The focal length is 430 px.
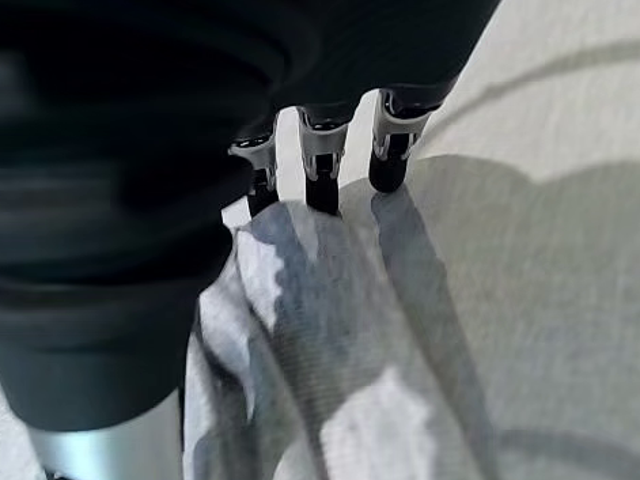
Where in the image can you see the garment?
(367, 355)

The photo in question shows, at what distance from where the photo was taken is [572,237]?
0.518ft

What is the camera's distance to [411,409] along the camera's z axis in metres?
0.13

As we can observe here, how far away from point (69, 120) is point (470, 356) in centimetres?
14.0

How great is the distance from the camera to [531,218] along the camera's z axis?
167 millimetres

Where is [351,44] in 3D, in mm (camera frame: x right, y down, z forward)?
(5, -35, 80)

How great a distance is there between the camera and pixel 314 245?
16.2 cm

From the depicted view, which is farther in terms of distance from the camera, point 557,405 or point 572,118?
point 572,118

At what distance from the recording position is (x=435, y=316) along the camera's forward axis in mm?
159

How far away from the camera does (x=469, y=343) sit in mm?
152

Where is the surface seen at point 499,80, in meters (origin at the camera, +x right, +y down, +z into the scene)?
(0.078, -0.070, 0.206)

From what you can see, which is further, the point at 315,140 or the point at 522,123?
the point at 522,123

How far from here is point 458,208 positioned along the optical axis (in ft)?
0.60

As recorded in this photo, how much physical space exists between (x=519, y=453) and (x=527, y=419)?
1.0 cm

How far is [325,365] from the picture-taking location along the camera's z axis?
5.51 inches

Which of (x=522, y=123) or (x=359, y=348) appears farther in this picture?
(x=522, y=123)

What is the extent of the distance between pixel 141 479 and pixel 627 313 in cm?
14.2

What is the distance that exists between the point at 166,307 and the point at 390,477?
0.09m
